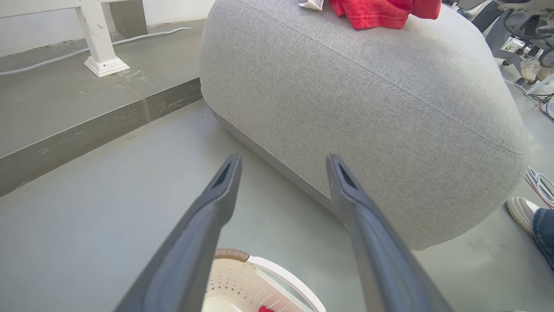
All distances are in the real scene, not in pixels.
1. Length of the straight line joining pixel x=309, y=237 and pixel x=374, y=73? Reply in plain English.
Pixel x=374, y=73 lies at a distance from pixel x=309, y=237 of about 32.8 cm.
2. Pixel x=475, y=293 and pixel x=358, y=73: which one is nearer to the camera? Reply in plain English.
From the camera's viewpoint, the closer of pixel x=475, y=293 and pixel x=358, y=73 is pixel x=358, y=73.
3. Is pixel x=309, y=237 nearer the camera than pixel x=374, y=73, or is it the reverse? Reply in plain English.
Of pixel x=309, y=237 and pixel x=374, y=73, nearest the camera position is pixel x=374, y=73.
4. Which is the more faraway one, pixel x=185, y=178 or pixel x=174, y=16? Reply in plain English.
Comparing pixel x=185, y=178 with pixel x=174, y=16, the object at greater depth is pixel x=174, y=16.
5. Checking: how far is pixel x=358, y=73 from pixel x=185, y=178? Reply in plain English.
The direct distance between pixel x=358, y=73 and pixel x=185, y=178 works out to 38.0 cm.
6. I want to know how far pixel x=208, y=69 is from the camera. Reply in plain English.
Looking through the camera, pixel x=208, y=69 is about 39.2 cm away.
